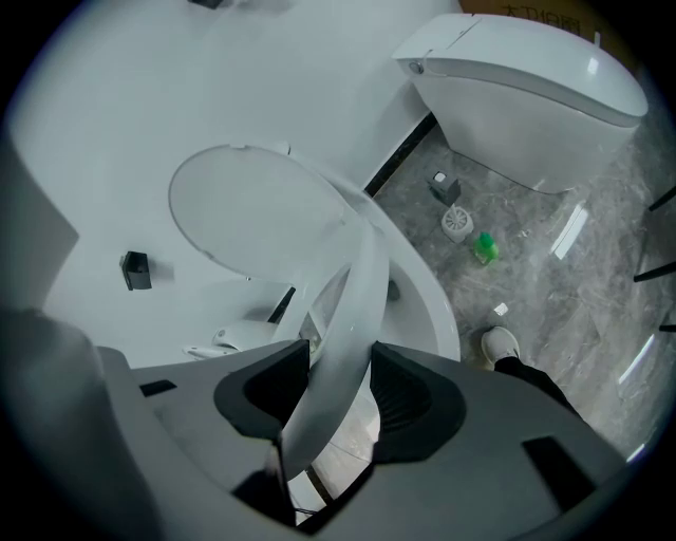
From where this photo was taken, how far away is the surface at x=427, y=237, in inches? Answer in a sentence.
The depth of the surface at x=427, y=237 is 25.1 in.
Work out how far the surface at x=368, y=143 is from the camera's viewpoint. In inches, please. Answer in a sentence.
Seen from the camera, the surface at x=368, y=143 lies at a depth of 23.8 in.
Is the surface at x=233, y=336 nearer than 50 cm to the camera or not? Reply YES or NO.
NO
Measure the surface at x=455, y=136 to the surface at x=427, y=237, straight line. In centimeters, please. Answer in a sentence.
The straight-line distance between the surface at x=455, y=136 and the surface at x=427, y=237 is 44.3 cm.
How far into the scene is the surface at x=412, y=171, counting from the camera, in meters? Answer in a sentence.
The distance from the camera to the surface at x=412, y=171 is 0.704 m.
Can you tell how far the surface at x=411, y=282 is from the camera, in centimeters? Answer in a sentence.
Measured from the camera, the surface at x=411, y=282 is 30.1 cm away.
